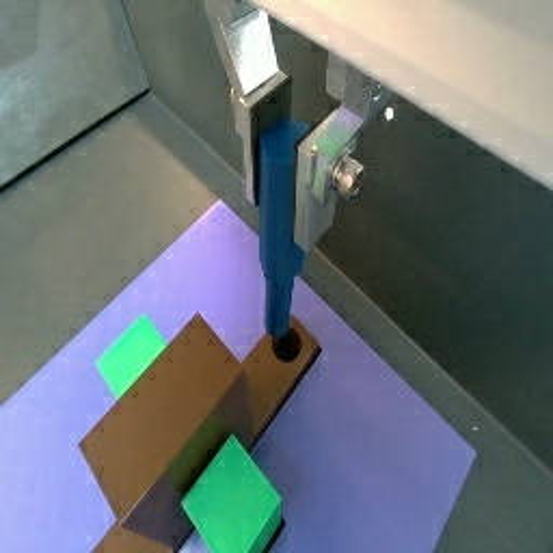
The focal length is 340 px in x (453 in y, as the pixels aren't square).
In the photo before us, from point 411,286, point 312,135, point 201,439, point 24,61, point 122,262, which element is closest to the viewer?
point 312,135

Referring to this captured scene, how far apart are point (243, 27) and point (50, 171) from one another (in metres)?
0.369

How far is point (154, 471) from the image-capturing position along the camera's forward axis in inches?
4.80

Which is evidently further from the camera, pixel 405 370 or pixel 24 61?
pixel 24 61

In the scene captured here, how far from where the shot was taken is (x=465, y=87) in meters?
0.063

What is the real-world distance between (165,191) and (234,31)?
27.6cm

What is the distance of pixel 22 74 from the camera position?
15.17 inches

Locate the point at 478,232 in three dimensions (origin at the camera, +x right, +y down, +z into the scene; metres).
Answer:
(0.141, -0.022, 0.226)

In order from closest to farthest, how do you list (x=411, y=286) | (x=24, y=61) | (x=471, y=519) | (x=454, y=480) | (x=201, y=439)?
1. (x=201, y=439)
2. (x=454, y=480)
3. (x=471, y=519)
4. (x=411, y=286)
5. (x=24, y=61)

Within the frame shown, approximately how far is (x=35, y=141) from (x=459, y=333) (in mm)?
466

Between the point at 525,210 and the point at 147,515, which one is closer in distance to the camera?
the point at 147,515

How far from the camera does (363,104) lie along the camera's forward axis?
0.339 ft

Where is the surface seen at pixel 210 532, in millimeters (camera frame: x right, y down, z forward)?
(-24, 78, 135)

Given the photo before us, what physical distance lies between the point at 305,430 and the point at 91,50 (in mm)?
432

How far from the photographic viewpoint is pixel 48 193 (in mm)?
375

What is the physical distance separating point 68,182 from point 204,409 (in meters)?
0.345

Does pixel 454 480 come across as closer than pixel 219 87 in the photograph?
Yes

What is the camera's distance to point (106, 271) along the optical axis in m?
0.326

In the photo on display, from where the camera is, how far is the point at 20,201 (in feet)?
1.215

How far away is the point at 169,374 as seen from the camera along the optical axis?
13.8 centimetres

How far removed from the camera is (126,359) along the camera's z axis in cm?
16.8

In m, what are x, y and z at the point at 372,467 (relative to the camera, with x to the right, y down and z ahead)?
(0.059, 0.083, 0.194)

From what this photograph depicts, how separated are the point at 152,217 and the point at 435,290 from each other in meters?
0.276
